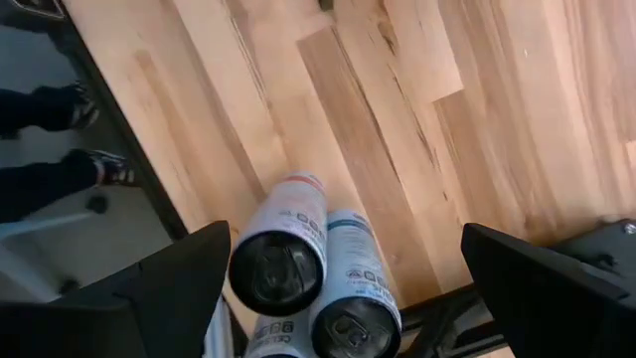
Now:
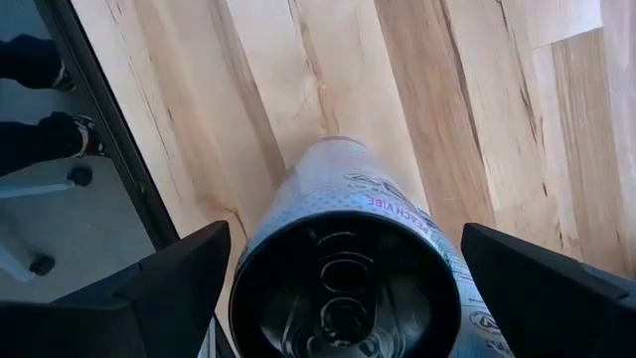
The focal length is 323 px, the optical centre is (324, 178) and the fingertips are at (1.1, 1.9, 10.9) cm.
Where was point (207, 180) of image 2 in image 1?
[214, 210]
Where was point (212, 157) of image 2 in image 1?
[217, 195]
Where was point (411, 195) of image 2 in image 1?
[354, 208]
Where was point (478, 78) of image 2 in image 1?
[388, 129]
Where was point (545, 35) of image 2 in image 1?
[428, 97]
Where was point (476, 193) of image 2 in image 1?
[399, 203]
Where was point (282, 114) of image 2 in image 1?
[261, 162]
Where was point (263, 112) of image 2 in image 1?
[249, 164]
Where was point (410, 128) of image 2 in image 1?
[348, 164]
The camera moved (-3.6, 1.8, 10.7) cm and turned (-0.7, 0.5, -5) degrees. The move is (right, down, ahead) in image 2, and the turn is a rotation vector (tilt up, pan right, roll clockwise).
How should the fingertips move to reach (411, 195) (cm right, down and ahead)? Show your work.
In image 1: (354, 208)
Lens distortion: small
Without the rotation = (354, 208) rotated by (0.7, -0.5, 5) degrees = (349, 206)
Parallax in x = 349 - 411 = -62 px
Pixels from centre = 349 - 324 = 25 px
Depth = (focal length · move right - pixels from centre · move ahead) / parallax = (323 · (-3.6) - 25 · 10.7) / (-62) = (-1162.8 - 267.5) / (-62) = -1430.3 / (-62) = 23.1 cm
Right of the camera = (x - centre x) · depth / focal length = (411 - 324) · 23.1 / 323 = 6.2 cm
Down from the camera = (y - centre y) · depth / focal length = (195 - 178) · 23.1 / 323 = 1.2 cm
From the fingertips = (right, down, depth) - fingertips = (6.2, 1.2, 23.1) - (1.1, 1.9, 10.9) = (5.1, -0.7, 12.2) cm
Is that point where the fingertips would close? no
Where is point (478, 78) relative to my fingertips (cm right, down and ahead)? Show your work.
In image 1: (388, 129)
Lens distortion: small
Without the rotation = (388, 129) rotated by (0.7, -0.5, 5) degrees = (389, 131)
Parallax in x = 389 - 478 = -89 px
Pixels from centre = 389 - 324 = 65 px
Depth = (focal length · move right - pixels from centre · move ahead) / parallax = (323 · (-3.6) - 65 · 10.7) / (-89) = (-1162.8 - 695.5) / (-89) = -1858.3 / (-89) = 20.9 cm
Right of the camera ≈ 10.1 cm
Down from the camera ≈ -6.6 cm
From the fingertips = (right, down, depth) - fingertips = (10.1, -6.6, 20.9) - (1.1, 1.9, 10.9) = (9.0, -8.5, 10.0) cm
Is that point where the fingertips would close? no
